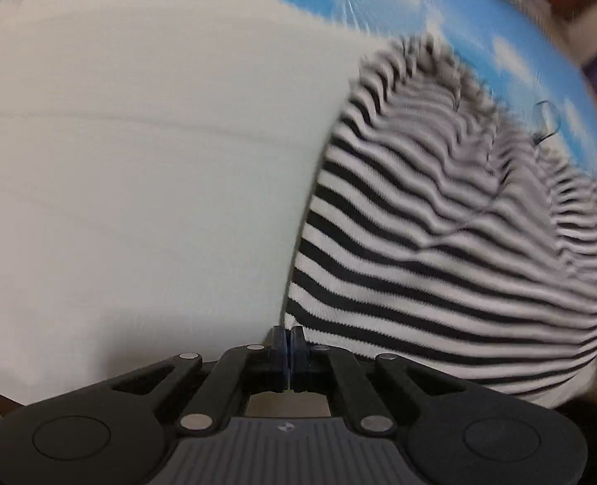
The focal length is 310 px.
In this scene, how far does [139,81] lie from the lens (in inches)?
6.40

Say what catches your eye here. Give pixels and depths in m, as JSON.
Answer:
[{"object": "black-and-white striped garment", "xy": [441, 248], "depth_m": 0.183}]

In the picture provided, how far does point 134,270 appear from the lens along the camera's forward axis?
14.1cm

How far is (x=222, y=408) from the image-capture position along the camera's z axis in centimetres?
6.3

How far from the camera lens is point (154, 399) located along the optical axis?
0.202ft

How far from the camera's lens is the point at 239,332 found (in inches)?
5.88

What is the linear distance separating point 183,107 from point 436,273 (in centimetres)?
18.7

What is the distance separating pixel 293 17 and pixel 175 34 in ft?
0.334

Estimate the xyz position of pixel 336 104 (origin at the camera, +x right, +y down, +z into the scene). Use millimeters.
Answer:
(27, -96, 197)

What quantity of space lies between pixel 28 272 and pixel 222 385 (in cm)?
14.1

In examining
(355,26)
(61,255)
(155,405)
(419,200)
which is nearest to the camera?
(155,405)

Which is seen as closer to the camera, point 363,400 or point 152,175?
point 363,400

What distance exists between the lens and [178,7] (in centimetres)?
18.7

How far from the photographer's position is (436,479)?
0.039 m

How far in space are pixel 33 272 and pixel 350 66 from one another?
0.260 metres

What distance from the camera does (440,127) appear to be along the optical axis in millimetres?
218

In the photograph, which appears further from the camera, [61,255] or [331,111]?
[331,111]

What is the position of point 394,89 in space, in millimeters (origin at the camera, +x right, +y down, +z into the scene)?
(79, -127, 222)
